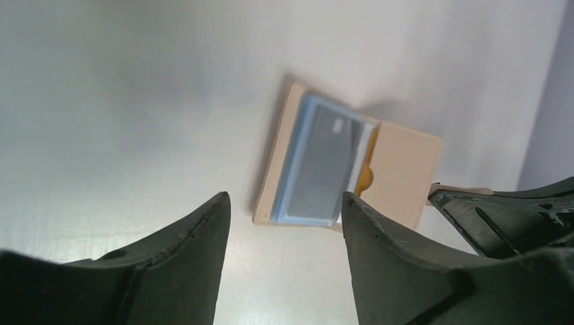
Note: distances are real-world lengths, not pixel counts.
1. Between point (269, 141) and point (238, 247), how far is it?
around 0.08 m
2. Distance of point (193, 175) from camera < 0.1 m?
no
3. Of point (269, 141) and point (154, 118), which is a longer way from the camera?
point (269, 141)
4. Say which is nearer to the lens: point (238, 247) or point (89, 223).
point (89, 223)
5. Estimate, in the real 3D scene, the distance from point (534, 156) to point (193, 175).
around 0.72 m
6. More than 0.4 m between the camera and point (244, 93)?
no
